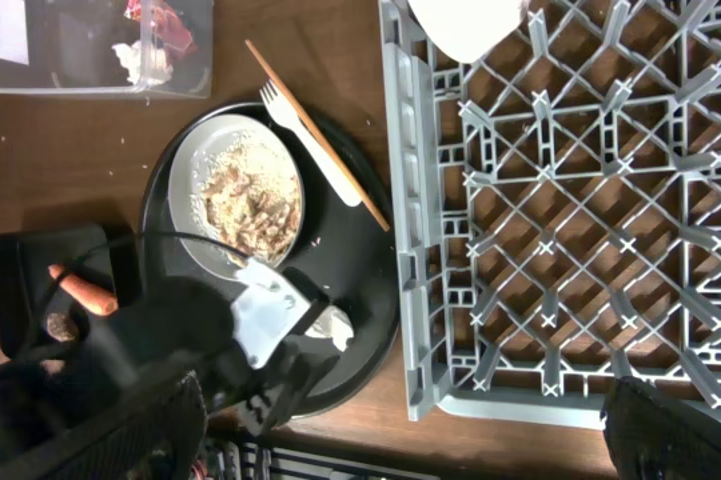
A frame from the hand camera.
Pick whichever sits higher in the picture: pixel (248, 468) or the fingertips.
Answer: The fingertips are higher in the picture.
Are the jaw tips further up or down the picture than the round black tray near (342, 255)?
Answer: In the picture, the jaw tips appear further down.
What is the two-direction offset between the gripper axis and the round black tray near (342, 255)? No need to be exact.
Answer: Go 7 cm to the left and 14 cm down.
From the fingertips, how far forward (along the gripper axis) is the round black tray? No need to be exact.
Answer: Approx. 34 cm.
